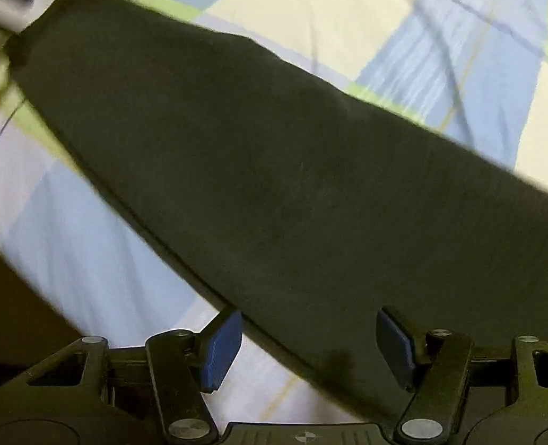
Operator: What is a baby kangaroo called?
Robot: A joey
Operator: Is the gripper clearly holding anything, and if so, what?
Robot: No, its fingers are apart and it isn't clearly holding anything.
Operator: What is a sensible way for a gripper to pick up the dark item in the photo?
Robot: Pinch an edge and lift gently
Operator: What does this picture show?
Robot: A dark piece of fabric, possibly a garment, lies across a pale blue, white and yellow patterned cloth, with black gripper parts along the bottom edge.
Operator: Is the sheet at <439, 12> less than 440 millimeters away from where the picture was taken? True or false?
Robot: True.
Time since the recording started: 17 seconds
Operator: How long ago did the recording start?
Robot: The recording started 17 seconds ago.
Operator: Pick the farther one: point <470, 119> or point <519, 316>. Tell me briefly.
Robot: Looks like point <470, 119>.
